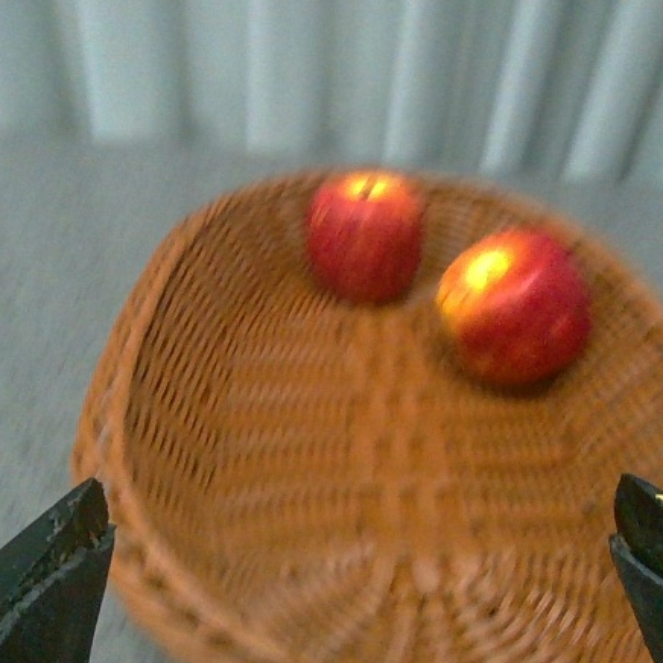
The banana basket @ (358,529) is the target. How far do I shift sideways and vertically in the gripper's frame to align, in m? Right by 0.015 m and down by 0.103 m.
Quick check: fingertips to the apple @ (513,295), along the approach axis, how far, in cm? Roughly 16.4 cm.
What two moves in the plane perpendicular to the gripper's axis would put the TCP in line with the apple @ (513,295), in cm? Right by 8.6 cm and down by 3.9 cm.
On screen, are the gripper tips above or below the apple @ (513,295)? Below.
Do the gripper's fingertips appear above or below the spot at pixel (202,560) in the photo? Above.
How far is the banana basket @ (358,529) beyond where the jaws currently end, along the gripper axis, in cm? Roughly 8.9 cm.
